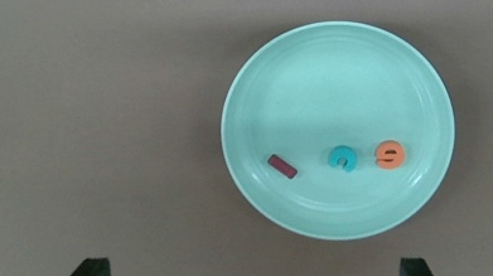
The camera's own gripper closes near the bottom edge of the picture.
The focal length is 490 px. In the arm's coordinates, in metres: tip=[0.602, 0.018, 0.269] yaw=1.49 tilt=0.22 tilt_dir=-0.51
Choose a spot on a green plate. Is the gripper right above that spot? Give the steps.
Green plate: at (329, 85)
Where the gripper would land: (303, 67)
Offset right in the image ≈ 0.022 m
Offset up in the image ≈ -0.016 m
Image right, in the arm's axes = (cos(yaw), sin(yaw)) = (cos(1.49), sin(1.49)) = (0.081, 0.997)
Image up, in the arm's axes = (-sin(yaw), cos(yaw)) = (-0.997, 0.081)
Move = offset right × image right + offset up × image up = 0.022 × (0.081, 0.997) + (-0.016) × (-0.997, 0.081) = (0.018, 0.021) m
Goal = tip + move = (0.602, 0.018) + (0.018, 0.021) = (0.620, 0.039) m
Distance to move = √(0.018² + 0.021²) = 0.028 m
Lined up (within 0.02 m)? 0.028 ≥ 0.02, so no
